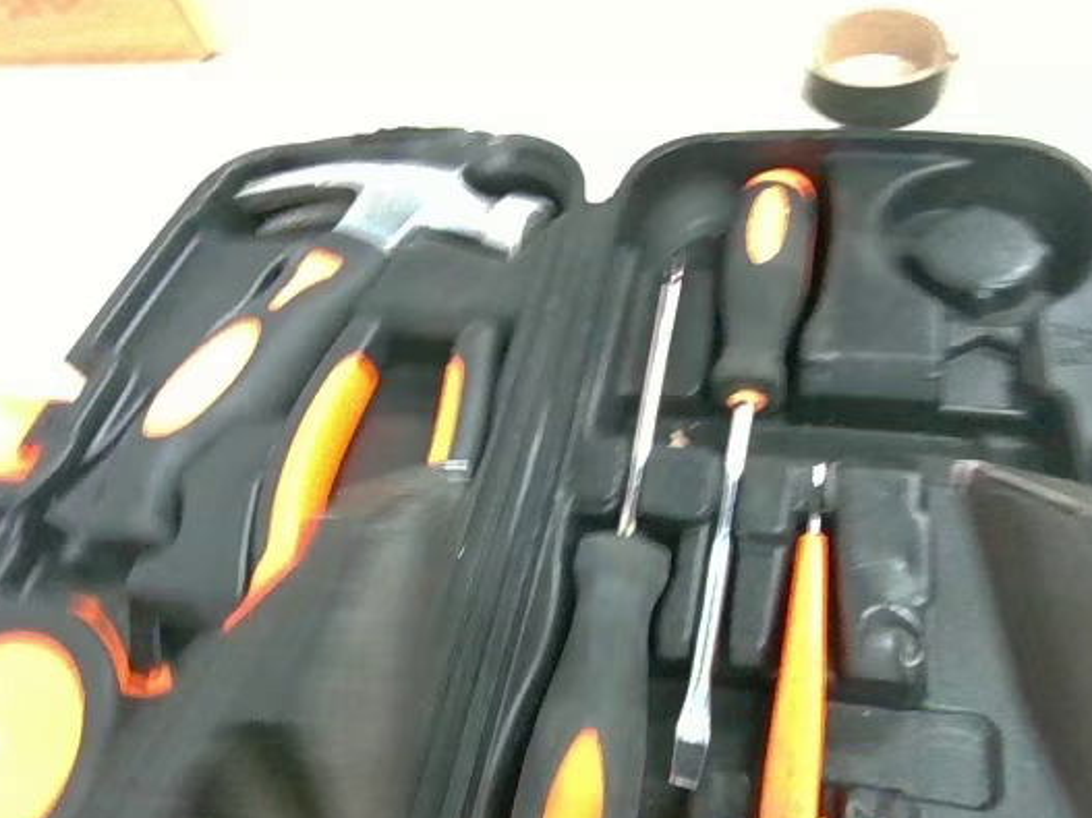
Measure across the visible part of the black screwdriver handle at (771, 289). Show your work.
True size ~ 2.3 cm
Opposite edges: (721, 282), (805, 294)
Size in pixels = sqrt((805 - 721)**2 + (294 - 282)**2) = 85 px
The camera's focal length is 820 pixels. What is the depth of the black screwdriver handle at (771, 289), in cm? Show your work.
Depth = focal length * true size / size in pixels = 820 * 2.3 / 85 = 22.2 cm
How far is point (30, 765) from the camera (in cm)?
15.4
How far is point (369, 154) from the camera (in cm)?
26.3
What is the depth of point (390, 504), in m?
0.08
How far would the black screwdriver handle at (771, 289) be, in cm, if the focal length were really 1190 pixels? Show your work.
Depth = focal length * true size / size in pixels = 1190 * 2.3 / 85 = 32.2 cm
